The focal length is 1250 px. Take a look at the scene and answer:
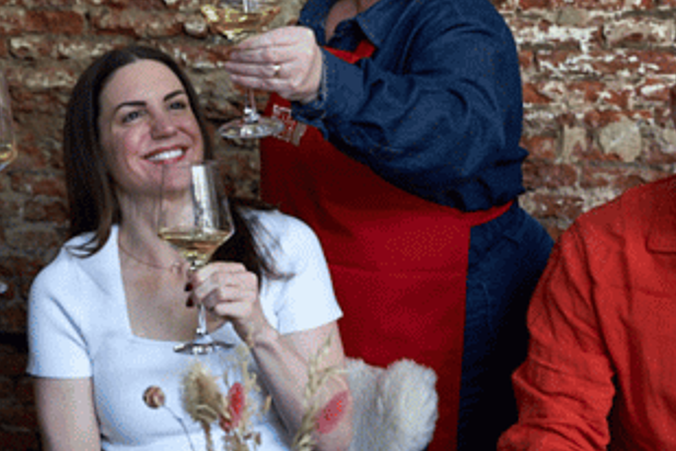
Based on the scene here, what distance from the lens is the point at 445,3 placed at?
248cm

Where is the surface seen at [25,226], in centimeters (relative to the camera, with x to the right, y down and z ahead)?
(-90, 0, 358)

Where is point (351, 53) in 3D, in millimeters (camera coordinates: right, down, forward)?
(27, -359, 2600)

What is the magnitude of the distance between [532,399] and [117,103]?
3.19ft

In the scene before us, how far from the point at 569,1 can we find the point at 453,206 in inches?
31.6

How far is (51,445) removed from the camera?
2.28m

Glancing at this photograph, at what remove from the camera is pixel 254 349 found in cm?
211

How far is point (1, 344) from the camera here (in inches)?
145

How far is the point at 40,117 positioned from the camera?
3522 mm

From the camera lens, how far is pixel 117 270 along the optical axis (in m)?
2.40

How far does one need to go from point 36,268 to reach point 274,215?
1.29 metres

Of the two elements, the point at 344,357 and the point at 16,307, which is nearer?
the point at 344,357

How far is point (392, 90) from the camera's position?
2286mm

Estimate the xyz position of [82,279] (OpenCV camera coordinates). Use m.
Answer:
(-0.49, 0.10, 2.38)

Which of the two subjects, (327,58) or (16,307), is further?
(16,307)

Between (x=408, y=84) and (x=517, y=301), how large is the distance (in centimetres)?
61

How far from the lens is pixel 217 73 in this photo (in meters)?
3.39

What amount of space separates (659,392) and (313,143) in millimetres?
884

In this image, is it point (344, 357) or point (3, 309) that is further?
point (3, 309)

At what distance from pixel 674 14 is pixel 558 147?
425mm

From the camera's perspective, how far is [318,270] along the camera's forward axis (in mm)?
2480
